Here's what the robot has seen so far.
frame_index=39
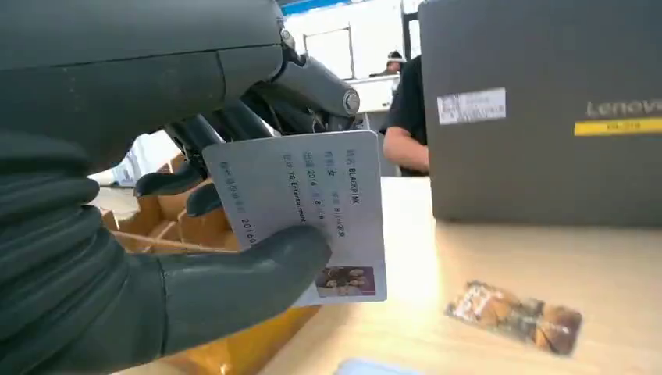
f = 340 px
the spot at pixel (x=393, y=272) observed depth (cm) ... 36.3
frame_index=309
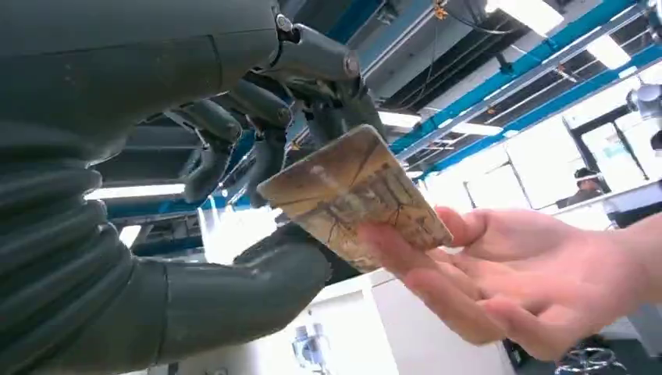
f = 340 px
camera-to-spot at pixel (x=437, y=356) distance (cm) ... 41.6
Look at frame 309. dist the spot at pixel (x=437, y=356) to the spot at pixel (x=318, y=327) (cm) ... 40.7
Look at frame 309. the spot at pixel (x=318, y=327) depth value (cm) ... 77.4
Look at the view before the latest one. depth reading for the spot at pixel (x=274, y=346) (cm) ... 27.1
